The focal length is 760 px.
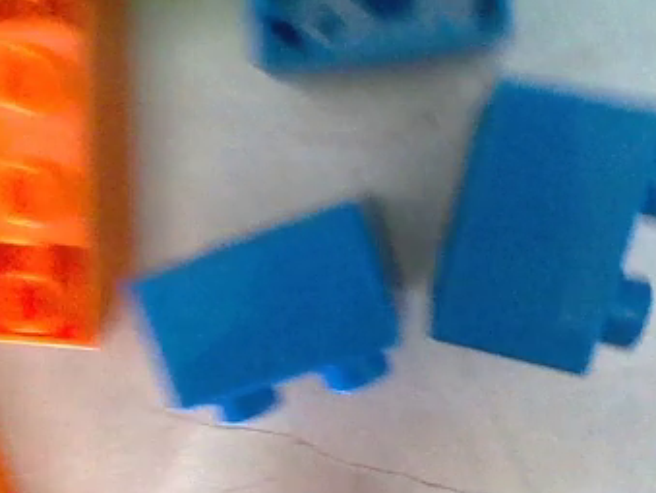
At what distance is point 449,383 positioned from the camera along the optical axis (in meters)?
0.125

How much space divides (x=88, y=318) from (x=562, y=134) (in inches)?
2.78

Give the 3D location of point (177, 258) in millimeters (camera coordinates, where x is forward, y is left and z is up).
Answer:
(129, 26, -2)

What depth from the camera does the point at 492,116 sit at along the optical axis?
89 mm

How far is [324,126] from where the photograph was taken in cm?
12.3

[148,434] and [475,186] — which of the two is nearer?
[475,186]

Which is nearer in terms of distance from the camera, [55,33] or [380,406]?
[55,33]

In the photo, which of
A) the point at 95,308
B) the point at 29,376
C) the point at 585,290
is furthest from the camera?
the point at 29,376

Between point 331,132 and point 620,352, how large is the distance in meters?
0.057

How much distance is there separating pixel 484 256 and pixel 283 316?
25 mm

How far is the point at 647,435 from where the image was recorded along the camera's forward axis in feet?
0.399

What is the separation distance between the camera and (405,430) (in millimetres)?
127

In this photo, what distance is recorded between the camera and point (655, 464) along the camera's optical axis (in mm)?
122

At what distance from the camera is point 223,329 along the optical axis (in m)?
0.097

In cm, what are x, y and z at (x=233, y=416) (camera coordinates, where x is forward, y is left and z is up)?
(10.3, 1.3, -2.3)

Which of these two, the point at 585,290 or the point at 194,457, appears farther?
the point at 194,457

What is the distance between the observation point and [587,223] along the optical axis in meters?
0.089

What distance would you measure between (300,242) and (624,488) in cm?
7.1

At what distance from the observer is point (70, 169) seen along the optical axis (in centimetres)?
11.0

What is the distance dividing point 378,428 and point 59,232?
0.061 metres

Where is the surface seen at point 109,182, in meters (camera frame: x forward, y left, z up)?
(0.118, 0.034, 0.010)

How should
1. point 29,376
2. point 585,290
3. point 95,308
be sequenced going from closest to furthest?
point 585,290 → point 95,308 → point 29,376

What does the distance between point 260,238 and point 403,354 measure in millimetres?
42
